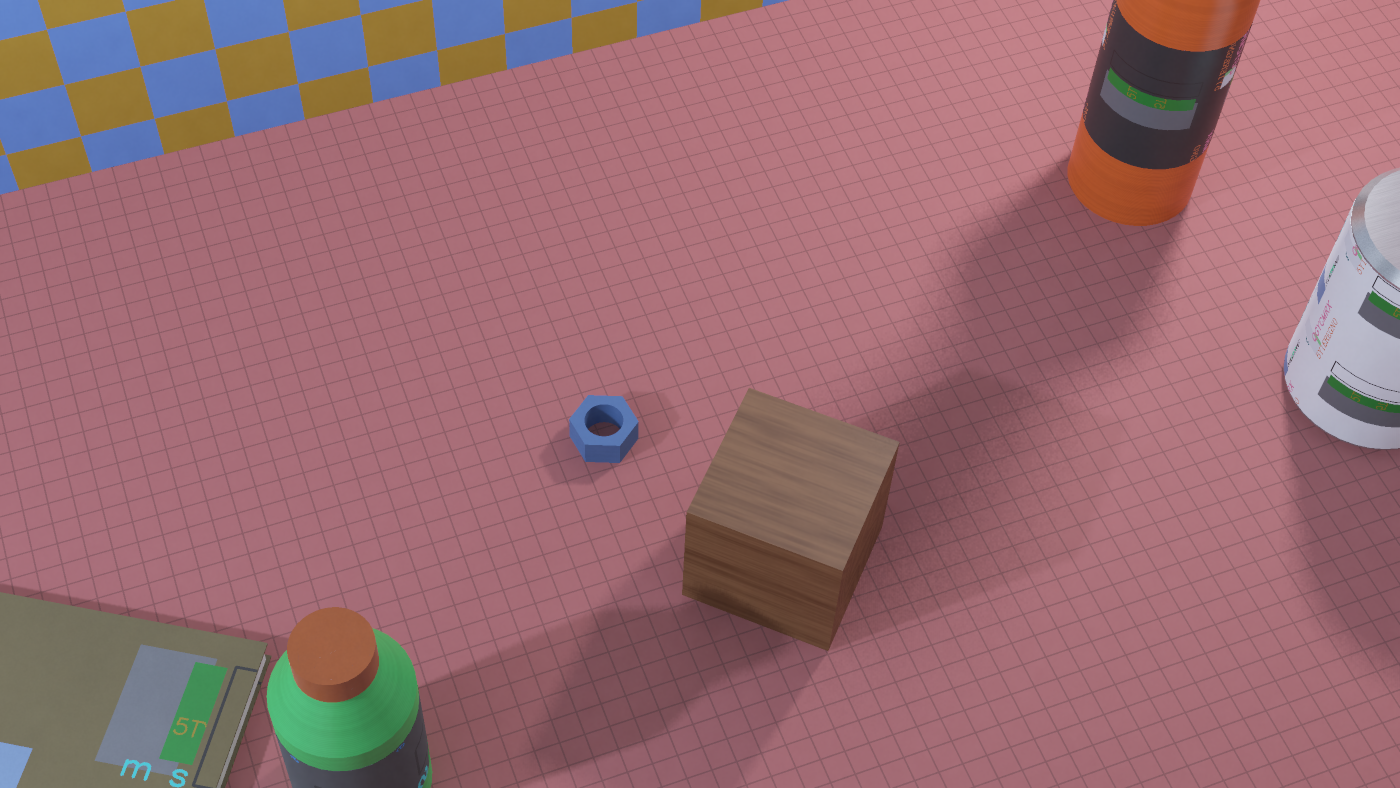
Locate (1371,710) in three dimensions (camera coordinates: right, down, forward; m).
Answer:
(0.269, 0.127, 0.808)

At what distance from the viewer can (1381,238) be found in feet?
2.647

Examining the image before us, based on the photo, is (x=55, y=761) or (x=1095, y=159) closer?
(x=55, y=761)

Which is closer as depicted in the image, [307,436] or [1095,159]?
[307,436]

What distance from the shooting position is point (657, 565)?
83.6cm

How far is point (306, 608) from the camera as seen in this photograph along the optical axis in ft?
2.685

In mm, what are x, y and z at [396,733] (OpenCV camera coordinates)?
(-106, 119, 708)

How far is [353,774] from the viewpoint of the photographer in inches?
28.06

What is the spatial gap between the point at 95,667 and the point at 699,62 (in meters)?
0.419

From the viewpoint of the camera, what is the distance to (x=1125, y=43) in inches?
34.37

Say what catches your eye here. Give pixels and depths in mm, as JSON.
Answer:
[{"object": "nut", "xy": [598, 414], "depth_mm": 870}]

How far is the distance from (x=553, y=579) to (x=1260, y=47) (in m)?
0.467

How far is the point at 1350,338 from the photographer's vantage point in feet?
2.740

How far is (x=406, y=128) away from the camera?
0.971m

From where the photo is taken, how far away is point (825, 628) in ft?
2.630

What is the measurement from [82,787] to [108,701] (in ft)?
0.118

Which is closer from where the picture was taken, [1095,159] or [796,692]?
[796,692]

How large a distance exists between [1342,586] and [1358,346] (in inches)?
3.94
